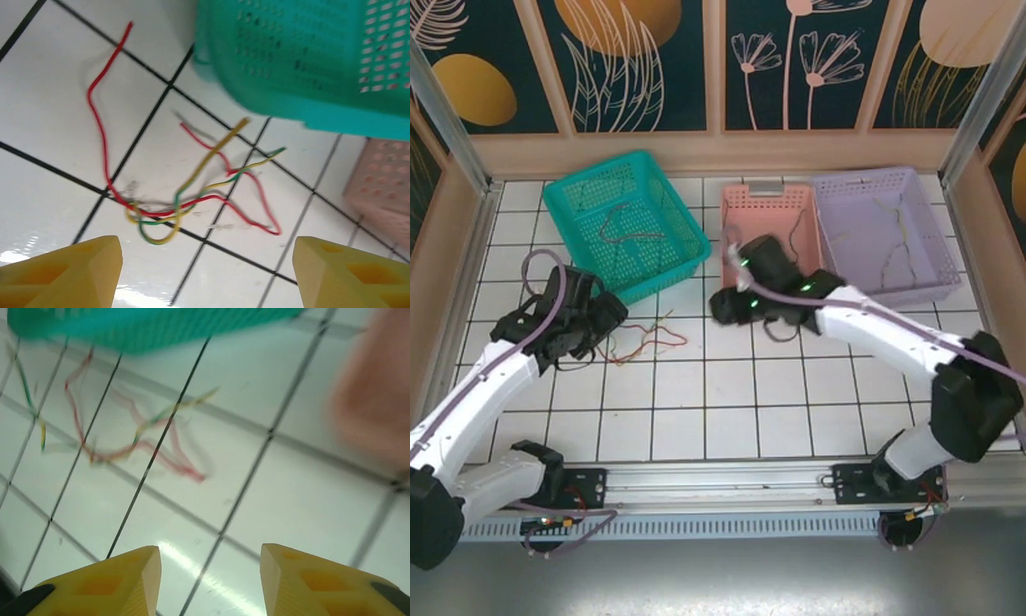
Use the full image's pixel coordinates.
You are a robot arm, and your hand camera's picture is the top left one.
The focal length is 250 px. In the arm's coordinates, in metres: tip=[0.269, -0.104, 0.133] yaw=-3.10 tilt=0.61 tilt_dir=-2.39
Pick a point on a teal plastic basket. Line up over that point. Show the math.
Teal plastic basket: pixel (300, 58)
Spot straight below the gripper: (135, 188)
Error right in the picture ≈ 0.168 m
Error up in the picture ≈ 0.120 m
Picture right, in the arm's axes = (cos(yaw), sin(yaw)) = (cos(-3.10), sin(-3.10)) = (-0.999, -0.042)
Picture up, in the arm's axes = (-sin(yaw), cos(yaw)) = (0.042, -0.999)
Move = error right × picture right + error up × picture up = 0.168 × (-0.999, -0.042) + 0.120 × (0.042, -0.999) = (-0.163, -0.127) m
Goal = tip + move = (0.269, -0.104) + (-0.163, -0.127) = (0.106, -0.231) m
Distance to move = √((-0.163)² + (-0.127)²) = 0.207 m
Lined up to begin with (within 0.02 m)? 0.207 ≥ 0.02, so no
